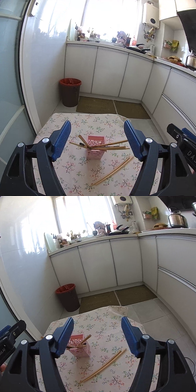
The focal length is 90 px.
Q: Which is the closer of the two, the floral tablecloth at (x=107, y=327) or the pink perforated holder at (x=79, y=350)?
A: the pink perforated holder
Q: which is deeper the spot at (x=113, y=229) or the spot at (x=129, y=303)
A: the spot at (x=113, y=229)
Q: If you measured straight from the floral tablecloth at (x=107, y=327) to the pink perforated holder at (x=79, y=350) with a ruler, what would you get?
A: roughly 22.2 cm
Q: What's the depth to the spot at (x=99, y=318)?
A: roughly 56.0 cm
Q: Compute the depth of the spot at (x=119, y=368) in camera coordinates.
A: roughly 27.4 cm
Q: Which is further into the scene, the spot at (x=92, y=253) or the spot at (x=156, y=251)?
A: the spot at (x=92, y=253)
